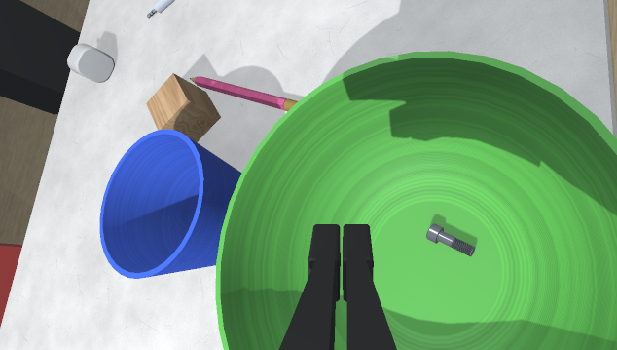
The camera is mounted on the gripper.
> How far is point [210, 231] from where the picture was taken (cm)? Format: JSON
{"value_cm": 21.3}
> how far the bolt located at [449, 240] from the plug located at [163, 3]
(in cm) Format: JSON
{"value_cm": 36.3}
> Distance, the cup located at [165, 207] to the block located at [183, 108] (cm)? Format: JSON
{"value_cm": 7.7}
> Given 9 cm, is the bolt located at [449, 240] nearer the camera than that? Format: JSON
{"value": false}
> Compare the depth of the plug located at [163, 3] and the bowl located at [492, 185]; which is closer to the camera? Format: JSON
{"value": "bowl"}
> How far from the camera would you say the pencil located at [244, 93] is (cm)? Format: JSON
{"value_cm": 30.4}
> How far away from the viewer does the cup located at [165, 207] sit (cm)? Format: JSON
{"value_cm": 27.4}
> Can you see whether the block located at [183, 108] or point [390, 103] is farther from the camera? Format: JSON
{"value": "block located at [183, 108]"}
